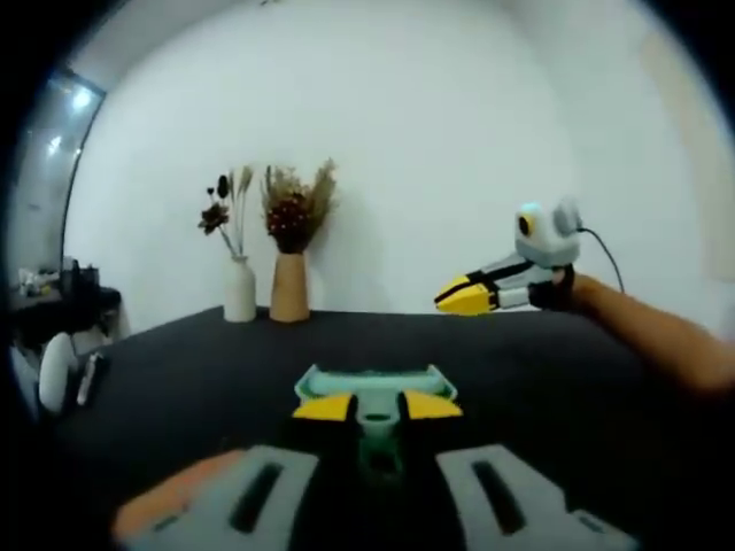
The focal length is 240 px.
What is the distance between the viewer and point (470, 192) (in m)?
0.616

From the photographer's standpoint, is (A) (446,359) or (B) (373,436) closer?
(B) (373,436)

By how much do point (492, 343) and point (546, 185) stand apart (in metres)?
0.617

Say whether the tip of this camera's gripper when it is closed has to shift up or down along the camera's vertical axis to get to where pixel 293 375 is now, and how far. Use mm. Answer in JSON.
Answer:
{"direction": "down", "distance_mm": 60}

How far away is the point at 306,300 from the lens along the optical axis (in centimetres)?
49.7

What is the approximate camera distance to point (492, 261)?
635 millimetres

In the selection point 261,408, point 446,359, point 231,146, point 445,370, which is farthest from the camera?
point 231,146

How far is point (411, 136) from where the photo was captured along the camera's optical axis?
59.5cm

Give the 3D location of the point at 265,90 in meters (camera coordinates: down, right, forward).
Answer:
(-0.634, -0.383, 0.558)

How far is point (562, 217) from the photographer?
0.191 meters

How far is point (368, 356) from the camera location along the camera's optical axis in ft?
1.053

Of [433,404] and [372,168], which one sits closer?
[433,404]

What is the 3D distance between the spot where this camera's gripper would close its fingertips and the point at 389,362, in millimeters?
191

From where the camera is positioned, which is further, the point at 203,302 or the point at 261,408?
the point at 203,302

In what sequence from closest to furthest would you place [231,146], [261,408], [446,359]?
[261,408] → [446,359] → [231,146]

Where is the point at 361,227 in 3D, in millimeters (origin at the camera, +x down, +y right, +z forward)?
(-130, -47, 612)

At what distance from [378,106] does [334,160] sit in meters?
0.223

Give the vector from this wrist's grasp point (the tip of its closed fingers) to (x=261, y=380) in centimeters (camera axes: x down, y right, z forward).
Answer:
(6.1, -12.6, 9.8)

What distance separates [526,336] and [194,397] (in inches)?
20.52

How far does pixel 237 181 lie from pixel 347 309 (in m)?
0.415

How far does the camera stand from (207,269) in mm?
598

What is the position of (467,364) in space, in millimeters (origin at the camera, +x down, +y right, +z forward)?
(115, 118, 293)

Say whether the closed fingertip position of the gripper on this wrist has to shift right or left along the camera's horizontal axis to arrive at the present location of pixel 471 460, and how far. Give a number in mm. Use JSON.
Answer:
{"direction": "right", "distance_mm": 29}

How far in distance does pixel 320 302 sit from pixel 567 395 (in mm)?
575

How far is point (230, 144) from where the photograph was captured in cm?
57.0

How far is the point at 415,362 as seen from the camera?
0.304 metres

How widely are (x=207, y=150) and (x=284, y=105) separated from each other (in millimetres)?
300
